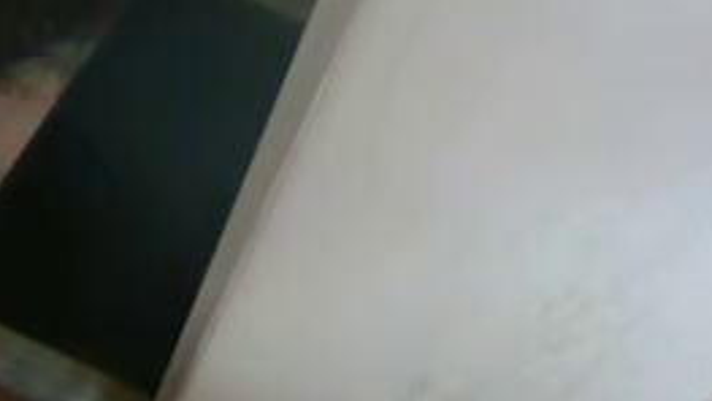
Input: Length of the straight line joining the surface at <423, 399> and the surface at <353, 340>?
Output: Roughly 9.7 centimetres in a straight line.
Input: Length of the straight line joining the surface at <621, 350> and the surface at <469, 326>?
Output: Roughly 11.1 centimetres in a straight line.
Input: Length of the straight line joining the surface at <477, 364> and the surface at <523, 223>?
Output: Roughly 19.3 centimetres in a straight line.
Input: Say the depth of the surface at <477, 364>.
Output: Roughly 75.3 centimetres.
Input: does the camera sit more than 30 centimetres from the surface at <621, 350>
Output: Yes.
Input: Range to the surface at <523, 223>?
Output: Somewhere near 60.3 centimetres.
